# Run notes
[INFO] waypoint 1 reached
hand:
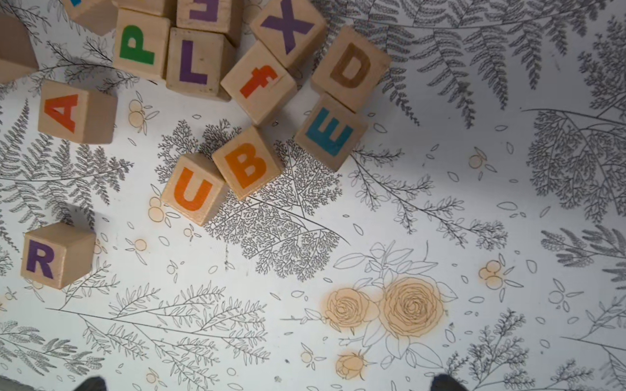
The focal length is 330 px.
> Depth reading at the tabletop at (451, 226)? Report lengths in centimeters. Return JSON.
{"estimate_cm": 21.7}
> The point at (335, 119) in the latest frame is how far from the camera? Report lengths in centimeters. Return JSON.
{"estimate_cm": 17.7}
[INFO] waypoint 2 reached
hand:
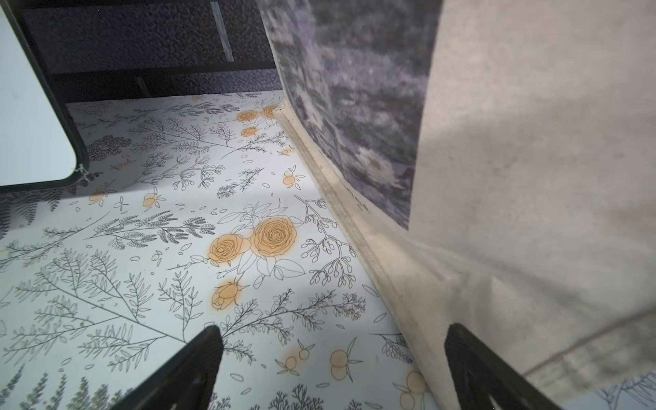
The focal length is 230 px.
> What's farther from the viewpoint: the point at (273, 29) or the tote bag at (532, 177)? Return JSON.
{"estimate": "point at (273, 29)"}
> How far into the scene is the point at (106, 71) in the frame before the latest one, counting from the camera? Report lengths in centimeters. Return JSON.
{"estimate_cm": 19.8}
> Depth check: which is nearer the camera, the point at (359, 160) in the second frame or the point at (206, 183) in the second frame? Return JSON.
{"estimate": "point at (359, 160) in the second frame"}
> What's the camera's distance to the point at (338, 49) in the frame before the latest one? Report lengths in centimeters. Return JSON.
{"estimate_cm": 17.2}
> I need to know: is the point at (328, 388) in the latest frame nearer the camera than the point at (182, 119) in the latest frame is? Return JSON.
{"estimate": true}
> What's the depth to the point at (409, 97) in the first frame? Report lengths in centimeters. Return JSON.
{"estimate_cm": 20.6}
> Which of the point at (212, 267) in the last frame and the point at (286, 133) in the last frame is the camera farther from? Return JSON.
{"estimate": "point at (286, 133) in the last frame"}
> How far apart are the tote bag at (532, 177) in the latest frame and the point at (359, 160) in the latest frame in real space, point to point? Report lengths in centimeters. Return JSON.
{"estimate_cm": 6.6}
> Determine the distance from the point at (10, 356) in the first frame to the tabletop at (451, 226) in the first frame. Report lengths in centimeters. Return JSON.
{"estimate_cm": 33.7}
